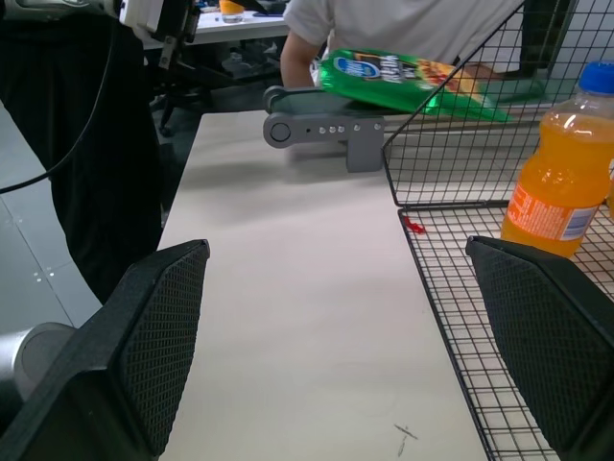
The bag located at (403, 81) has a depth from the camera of 0.432 m.
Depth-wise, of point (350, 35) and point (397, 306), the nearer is point (397, 306).
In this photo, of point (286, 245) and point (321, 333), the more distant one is point (286, 245).
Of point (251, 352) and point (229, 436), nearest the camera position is point (229, 436).
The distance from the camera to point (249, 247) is 0.359 m.
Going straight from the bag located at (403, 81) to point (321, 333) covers 0.307 m.
